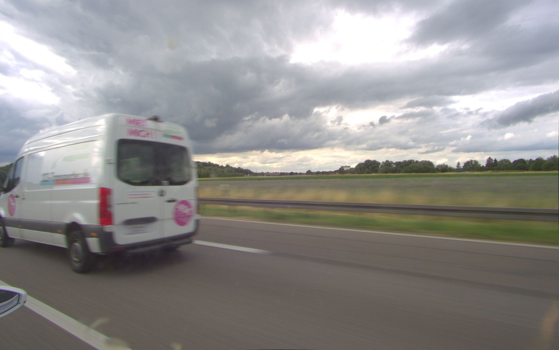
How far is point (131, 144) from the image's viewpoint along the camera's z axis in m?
4.16

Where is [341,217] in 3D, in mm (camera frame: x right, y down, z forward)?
(2641, 1528, 12196)

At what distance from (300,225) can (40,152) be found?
7.15 meters

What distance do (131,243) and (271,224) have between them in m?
6.42

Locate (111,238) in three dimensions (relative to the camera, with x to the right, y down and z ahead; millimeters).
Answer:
(-2494, 827, 4246)

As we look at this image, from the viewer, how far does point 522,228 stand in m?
8.76

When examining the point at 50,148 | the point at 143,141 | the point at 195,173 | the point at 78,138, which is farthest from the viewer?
the point at 50,148

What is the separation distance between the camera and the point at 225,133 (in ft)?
17.4

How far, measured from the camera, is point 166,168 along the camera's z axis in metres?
6.38

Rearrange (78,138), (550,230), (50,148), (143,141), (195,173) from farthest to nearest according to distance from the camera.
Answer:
(550,230), (50,148), (78,138), (195,173), (143,141)

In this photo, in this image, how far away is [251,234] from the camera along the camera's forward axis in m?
8.07

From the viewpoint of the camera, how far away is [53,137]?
5.73 meters

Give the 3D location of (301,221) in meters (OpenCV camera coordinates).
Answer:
(0.77, 1.41, 10.26)

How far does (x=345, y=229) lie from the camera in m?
8.94

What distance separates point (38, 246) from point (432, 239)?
9.68 metres

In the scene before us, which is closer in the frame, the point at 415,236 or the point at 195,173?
the point at 195,173

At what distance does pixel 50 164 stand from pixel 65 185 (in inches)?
34.8

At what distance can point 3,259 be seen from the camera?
5.68m

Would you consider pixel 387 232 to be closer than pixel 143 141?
No

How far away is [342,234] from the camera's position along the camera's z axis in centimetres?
806

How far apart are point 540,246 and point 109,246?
8.87m

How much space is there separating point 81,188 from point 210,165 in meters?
2.14

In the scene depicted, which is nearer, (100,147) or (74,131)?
(100,147)
